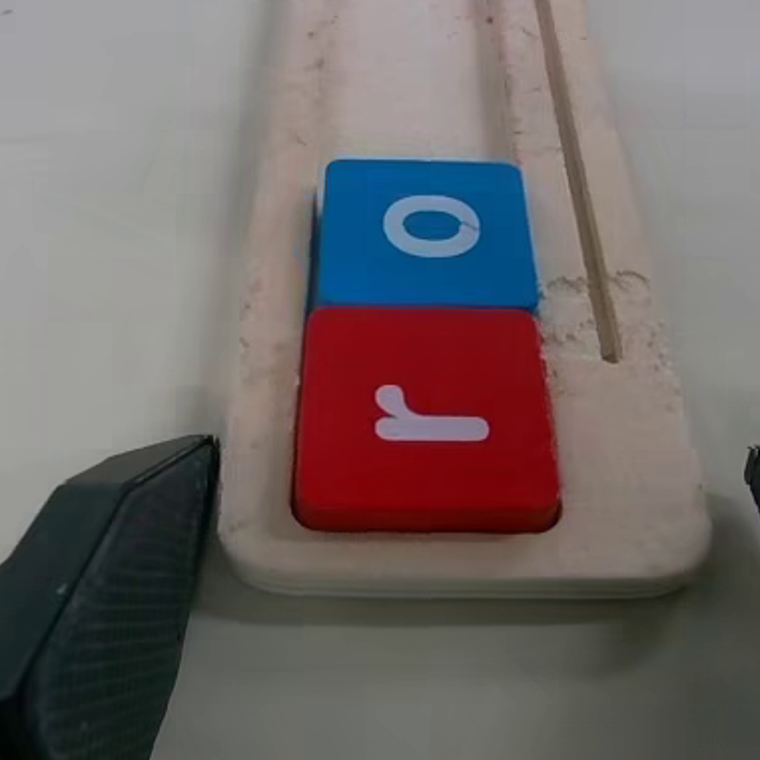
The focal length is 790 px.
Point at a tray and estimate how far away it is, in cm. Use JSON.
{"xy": [393, 58], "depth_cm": 14.8}
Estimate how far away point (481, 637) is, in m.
0.10
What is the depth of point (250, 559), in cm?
8.8
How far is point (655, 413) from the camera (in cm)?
10.2
